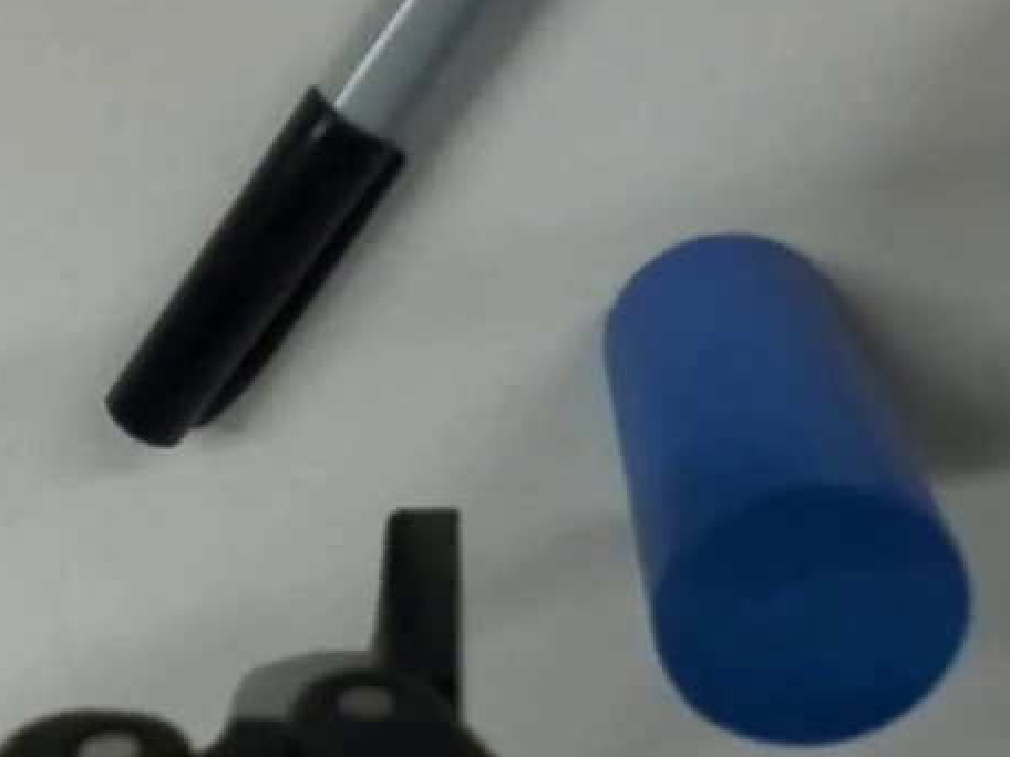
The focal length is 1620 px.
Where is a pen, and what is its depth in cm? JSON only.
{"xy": [326, 171], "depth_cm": 17.9}
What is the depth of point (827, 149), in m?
0.187
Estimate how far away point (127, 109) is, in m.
0.185
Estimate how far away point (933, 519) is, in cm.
14.1
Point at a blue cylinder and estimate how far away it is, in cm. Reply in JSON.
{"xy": [809, 587], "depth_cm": 14.3}
